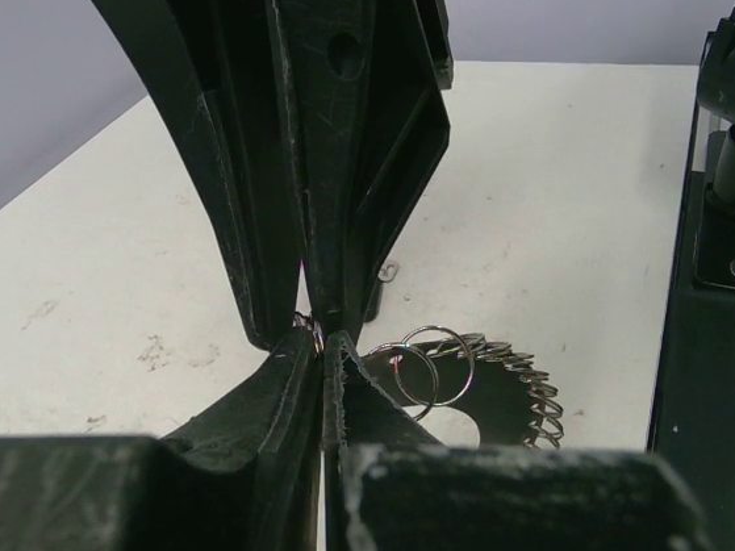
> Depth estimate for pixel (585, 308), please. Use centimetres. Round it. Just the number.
41
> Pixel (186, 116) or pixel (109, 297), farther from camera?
pixel (109, 297)
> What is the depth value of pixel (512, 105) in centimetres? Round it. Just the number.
63
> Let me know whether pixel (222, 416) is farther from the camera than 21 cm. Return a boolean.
false
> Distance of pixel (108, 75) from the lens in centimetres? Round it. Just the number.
81
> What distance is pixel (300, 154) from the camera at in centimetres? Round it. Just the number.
14
